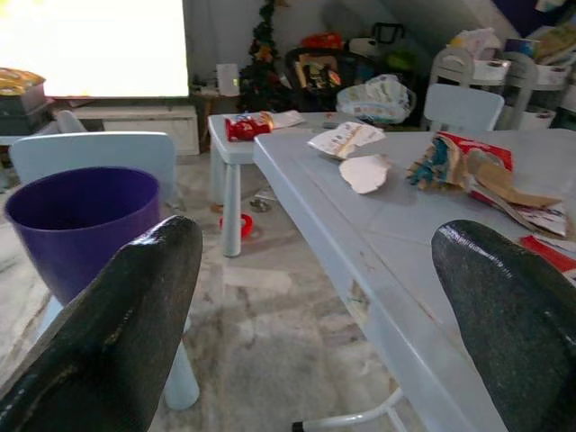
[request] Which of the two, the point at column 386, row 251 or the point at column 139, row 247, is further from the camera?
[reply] point at column 386, row 251
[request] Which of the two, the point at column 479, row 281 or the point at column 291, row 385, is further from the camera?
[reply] point at column 291, row 385
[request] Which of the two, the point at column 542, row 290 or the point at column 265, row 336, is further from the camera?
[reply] point at column 265, row 336
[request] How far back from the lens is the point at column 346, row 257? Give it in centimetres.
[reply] 33.9
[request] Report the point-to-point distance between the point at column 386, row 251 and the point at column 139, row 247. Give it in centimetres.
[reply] 30.3
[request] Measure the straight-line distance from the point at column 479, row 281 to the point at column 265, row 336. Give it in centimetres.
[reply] 116.7
